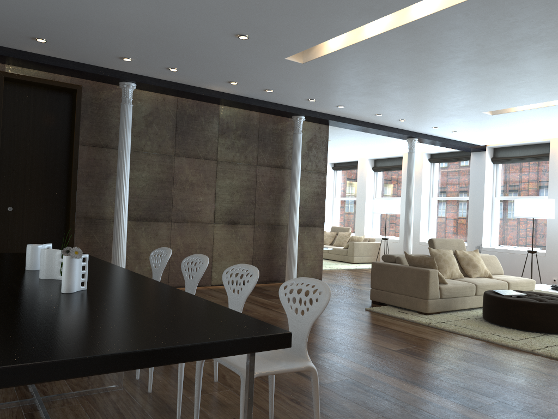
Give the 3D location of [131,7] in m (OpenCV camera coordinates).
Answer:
(-1.34, -1.83, 4.40)

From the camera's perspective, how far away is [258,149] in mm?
8172

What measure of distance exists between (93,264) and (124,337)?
7.40ft

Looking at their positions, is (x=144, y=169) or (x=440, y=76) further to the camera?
(x=144, y=169)

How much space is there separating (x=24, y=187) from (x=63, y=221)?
2.18 feet

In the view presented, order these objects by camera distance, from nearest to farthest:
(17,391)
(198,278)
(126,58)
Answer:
(17,391) → (198,278) → (126,58)

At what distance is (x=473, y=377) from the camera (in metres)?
3.71

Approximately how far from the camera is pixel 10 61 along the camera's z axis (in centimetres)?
588

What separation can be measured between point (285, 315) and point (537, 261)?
687 centimetres

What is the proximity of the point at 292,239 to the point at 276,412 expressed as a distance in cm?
542

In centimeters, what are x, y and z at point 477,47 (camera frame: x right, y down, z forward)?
(204, -167, 497)

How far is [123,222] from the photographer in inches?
260

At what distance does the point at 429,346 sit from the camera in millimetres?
4598

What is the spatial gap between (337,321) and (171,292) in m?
3.26

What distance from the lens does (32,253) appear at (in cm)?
321

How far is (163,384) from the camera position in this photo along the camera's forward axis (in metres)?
3.24

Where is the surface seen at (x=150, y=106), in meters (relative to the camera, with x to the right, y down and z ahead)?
(-1.89, -1.52, 7.11)

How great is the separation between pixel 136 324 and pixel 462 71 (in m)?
5.24

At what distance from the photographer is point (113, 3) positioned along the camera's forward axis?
432 centimetres

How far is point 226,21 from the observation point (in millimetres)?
4599

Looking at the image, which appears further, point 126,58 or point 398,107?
point 398,107

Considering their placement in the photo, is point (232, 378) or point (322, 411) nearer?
point (322, 411)

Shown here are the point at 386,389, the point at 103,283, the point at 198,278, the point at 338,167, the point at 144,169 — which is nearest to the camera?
the point at 103,283
